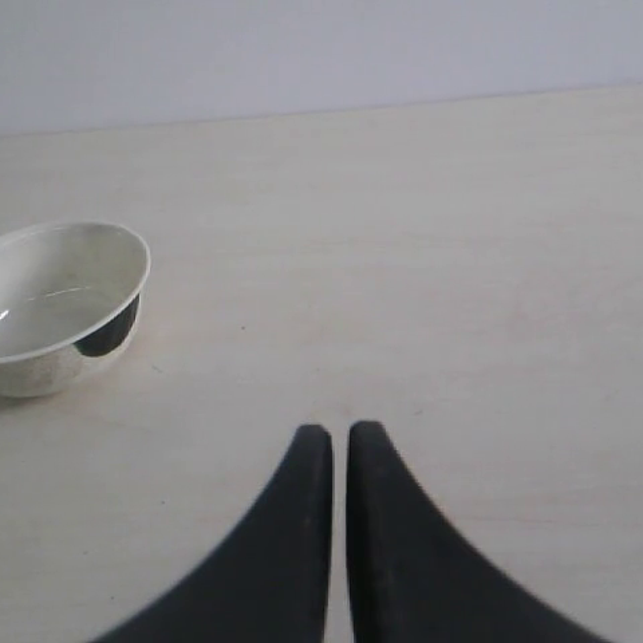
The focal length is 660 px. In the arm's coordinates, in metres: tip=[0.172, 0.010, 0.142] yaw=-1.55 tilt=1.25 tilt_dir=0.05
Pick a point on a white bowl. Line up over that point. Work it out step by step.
White bowl: pixel (31, 308)
Where the gripper would land: below the picture
Error right in the picture ≈ -0.200 m
Error up in the picture ≈ 0.242 m
Picture right, in the arm's axes = (cos(yaw), sin(yaw)) = (cos(-1.55), sin(-1.55)) = (0.021, -1.000)
Picture up, in the arm's axes = (-sin(yaw), cos(yaw)) = (1.000, 0.021)
Move = error right · picture right + error up · picture up = -0.200 · (0.021, -1.000) + 0.242 · (1.000, 0.021) = (0.238, 0.205) m
New position = tip + move = (0.172, 0.010) + (0.238, 0.205) = (0.410, 0.215) m
Length of the move = √(0.238² + 0.205²) = 0.314 m
Lined up before moving (within 0.02 m)? 0.314 ≥ 0.02, so no
